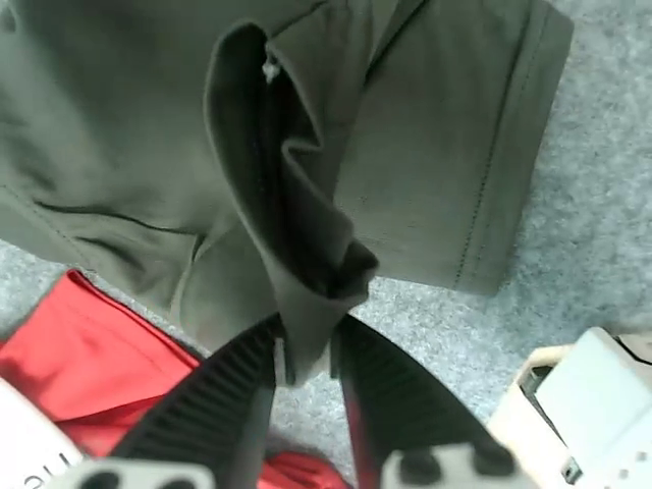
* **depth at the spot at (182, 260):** 0.193 meters
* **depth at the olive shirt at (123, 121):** 0.173 meters
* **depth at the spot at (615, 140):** 0.187 meters
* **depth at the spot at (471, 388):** 0.229 meters
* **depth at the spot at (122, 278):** 0.194 meters
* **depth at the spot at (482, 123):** 0.187 meters
